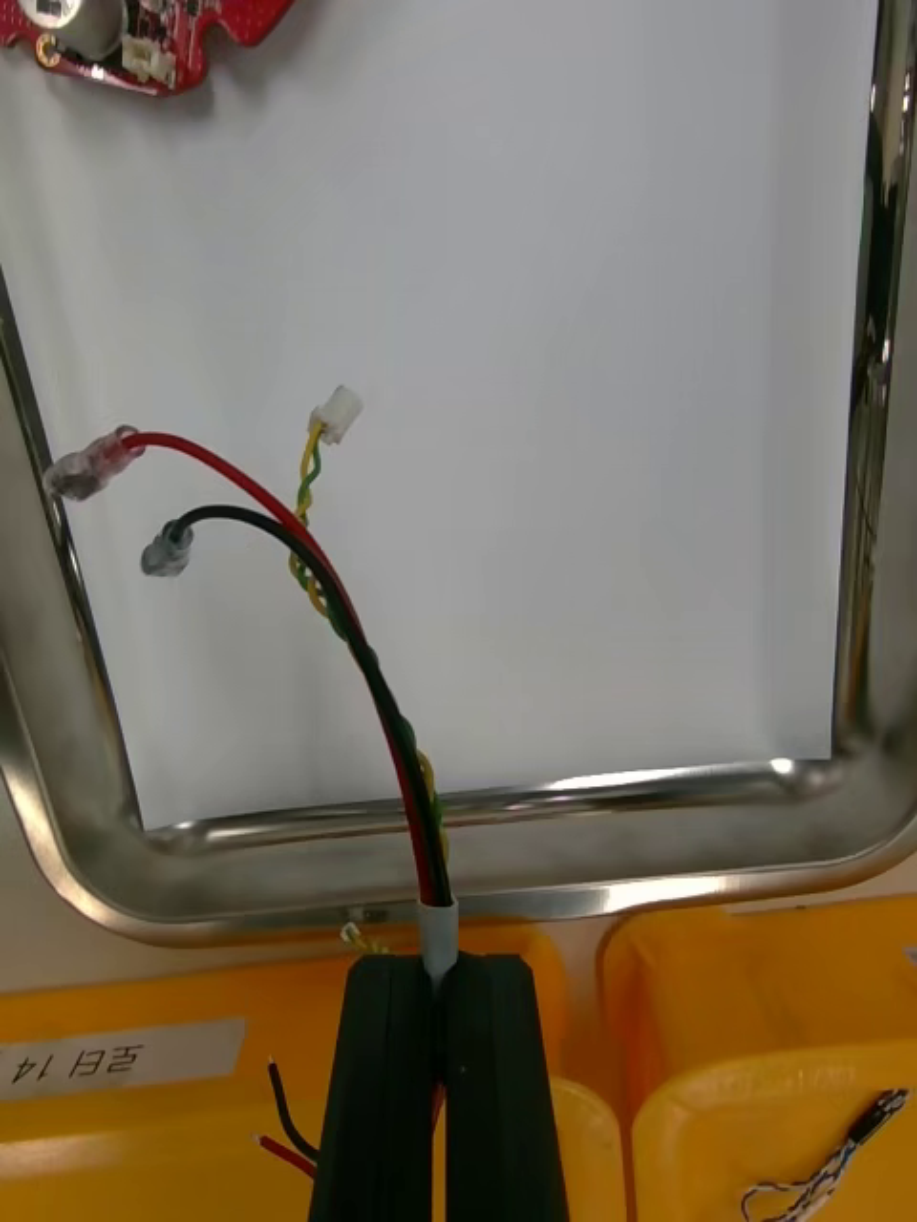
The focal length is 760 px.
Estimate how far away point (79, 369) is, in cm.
19.1
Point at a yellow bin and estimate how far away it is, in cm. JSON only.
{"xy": [725, 1054], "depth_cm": 19.2}
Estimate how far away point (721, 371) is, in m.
0.19
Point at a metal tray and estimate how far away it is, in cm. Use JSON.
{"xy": [62, 753], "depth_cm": 20.5}
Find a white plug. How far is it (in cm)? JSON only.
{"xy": [342, 409], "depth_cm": 19.4}
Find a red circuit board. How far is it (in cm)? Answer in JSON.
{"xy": [182, 31], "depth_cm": 15.8}
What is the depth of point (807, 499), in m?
0.20
